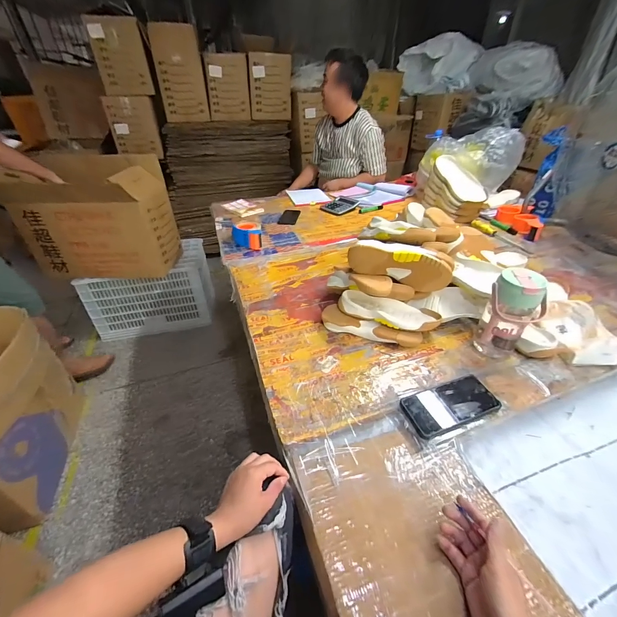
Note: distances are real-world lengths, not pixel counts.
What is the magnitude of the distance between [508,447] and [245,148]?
258.3 centimetres

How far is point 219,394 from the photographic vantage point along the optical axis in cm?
148.7

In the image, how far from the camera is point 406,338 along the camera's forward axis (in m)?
0.688

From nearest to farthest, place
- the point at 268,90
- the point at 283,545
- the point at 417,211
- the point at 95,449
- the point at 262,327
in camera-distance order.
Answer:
the point at 283,545 < the point at 262,327 < the point at 417,211 < the point at 95,449 < the point at 268,90

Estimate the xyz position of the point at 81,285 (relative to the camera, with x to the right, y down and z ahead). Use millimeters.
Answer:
(-1201, -122, 1624)

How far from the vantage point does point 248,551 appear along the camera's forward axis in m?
0.389

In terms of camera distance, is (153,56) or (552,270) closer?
(552,270)

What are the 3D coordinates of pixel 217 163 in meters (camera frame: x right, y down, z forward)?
(-0.712, -1.139, 2.403)

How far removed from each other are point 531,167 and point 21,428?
297.9 centimetres

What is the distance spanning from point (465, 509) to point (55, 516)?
4.406 ft

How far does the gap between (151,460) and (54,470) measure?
13.08 inches

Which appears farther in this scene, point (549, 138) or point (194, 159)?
point (194, 159)

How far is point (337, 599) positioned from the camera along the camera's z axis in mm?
368

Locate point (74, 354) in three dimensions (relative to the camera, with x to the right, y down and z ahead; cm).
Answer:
(-129.9, 25.4, 170.3)

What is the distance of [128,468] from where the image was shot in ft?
3.950

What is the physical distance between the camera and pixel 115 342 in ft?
5.938

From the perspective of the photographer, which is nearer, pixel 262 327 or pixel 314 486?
pixel 314 486

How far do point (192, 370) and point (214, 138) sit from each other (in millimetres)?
1776

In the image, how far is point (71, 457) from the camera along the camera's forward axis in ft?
4.050

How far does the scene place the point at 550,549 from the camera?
1.390 ft

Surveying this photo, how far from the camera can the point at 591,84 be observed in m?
1.938

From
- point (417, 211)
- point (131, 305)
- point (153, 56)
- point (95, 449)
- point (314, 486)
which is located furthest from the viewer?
point (153, 56)

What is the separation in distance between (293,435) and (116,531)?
0.965 meters
